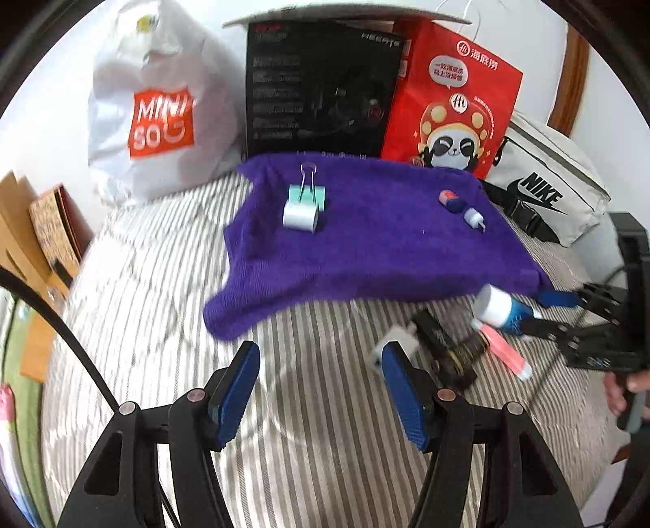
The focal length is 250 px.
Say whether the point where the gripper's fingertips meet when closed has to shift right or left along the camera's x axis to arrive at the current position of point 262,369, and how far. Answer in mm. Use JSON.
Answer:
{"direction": "left", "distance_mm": 42}

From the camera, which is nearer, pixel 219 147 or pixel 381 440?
pixel 381 440

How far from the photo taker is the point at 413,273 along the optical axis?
19.2 centimetres

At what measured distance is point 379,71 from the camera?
24.6 cm

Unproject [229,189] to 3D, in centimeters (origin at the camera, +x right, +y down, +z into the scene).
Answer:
(-12.6, -12.8, 31.1)

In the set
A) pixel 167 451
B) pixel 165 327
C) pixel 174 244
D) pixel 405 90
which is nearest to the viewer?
pixel 167 451

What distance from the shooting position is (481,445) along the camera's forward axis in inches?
5.32

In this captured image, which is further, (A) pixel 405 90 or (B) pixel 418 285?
(A) pixel 405 90

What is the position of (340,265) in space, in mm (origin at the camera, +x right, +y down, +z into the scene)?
(15, -12, 188)

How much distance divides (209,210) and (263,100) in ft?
0.55

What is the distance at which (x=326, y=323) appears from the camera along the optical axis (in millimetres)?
199

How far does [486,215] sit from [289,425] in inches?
14.50

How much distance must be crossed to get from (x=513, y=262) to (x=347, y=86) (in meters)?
0.32

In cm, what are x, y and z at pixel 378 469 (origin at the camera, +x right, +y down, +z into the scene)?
(3.9, 12.6, 13.0)

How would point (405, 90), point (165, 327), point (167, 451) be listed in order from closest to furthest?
point (167, 451), point (165, 327), point (405, 90)

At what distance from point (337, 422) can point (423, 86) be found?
41.4 cm

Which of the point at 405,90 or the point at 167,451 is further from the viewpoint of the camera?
the point at 405,90

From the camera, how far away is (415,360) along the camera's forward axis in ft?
0.60

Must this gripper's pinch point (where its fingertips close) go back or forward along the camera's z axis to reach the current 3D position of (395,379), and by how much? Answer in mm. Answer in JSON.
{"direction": "back", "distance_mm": 39}

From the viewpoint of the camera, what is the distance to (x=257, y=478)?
0.394ft

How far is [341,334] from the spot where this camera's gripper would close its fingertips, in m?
0.07

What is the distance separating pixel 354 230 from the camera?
26.7 cm

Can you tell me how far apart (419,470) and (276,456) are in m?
0.10

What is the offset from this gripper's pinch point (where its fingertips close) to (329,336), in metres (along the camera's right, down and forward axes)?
(0.007, 0.008, 0.062)

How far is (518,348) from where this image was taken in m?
0.19

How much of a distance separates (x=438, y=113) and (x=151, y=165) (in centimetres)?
40.9

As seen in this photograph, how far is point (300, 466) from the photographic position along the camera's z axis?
0.424ft
